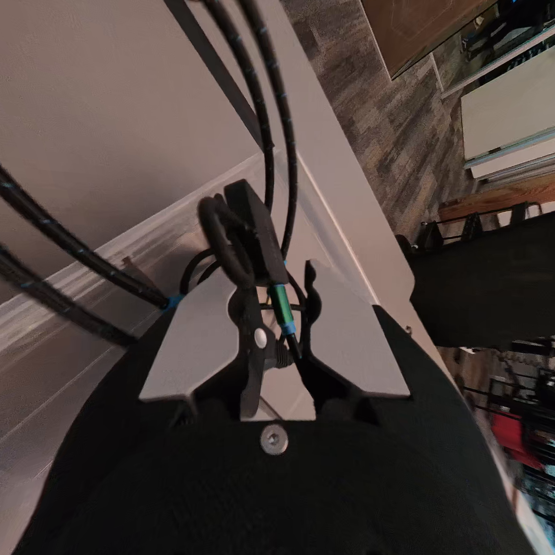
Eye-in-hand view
proximity winner pixel (x=148, y=294) vs pixel (x=62, y=223): Pixel (x=148, y=294)
pixel (x=41, y=300) ↔ pixel (x=177, y=41) distance: 29.1 centimeters
pixel (x=177, y=41) distance from lens: 23.3 centimeters
pixel (x=41, y=300) depth (from camera): 7.5 centimeters
camera depth of pixel (x=502, y=105): 288.2 centimeters
pixel (x=187, y=329) depth value: 8.3 centimeters
camera range to pixel (x=439, y=87): 276.8 centimeters
